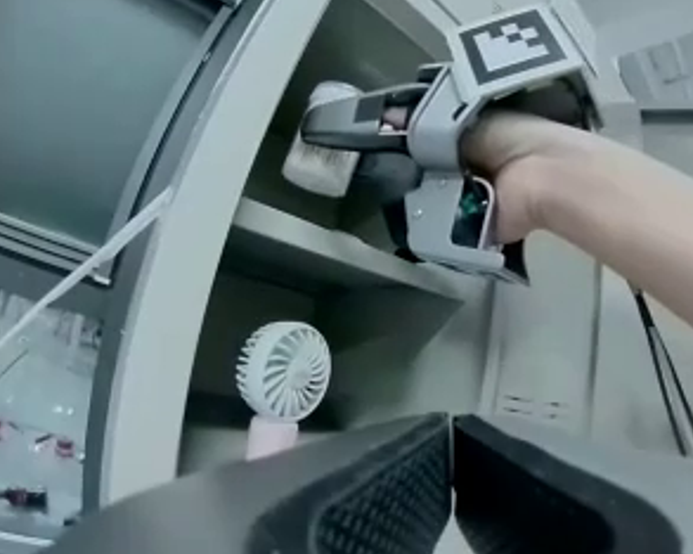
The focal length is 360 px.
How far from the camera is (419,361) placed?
41.6 centimetres

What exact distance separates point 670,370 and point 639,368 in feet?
0.087

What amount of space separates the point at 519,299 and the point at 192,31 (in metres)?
1.062

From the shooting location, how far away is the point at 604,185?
0.457 ft

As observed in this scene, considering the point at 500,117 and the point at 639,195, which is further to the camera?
the point at 500,117

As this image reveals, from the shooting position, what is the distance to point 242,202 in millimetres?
255

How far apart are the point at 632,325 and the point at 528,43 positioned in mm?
246

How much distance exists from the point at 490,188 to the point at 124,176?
0.882 m

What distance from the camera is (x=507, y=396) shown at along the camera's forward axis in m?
0.302

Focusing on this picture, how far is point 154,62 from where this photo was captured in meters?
0.822

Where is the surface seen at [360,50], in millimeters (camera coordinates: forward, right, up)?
(364, 4, 255)

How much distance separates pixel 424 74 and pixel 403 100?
0.022 meters

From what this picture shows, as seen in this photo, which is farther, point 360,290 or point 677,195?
point 360,290

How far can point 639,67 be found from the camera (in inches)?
124.61

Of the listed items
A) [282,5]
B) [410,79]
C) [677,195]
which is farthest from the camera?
[410,79]

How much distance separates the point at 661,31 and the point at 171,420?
206.7cm

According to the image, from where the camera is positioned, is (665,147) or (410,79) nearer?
(665,147)

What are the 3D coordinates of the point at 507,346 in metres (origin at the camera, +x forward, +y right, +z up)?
(0.311, 0.149, -0.069)

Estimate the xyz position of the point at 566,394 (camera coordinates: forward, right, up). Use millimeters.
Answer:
(268, 188, -110)

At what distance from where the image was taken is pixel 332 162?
27.0 centimetres

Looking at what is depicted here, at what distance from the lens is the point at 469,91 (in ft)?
0.530

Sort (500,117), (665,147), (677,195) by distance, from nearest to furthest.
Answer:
(677,195)
(500,117)
(665,147)

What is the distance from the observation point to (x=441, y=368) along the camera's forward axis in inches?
15.19
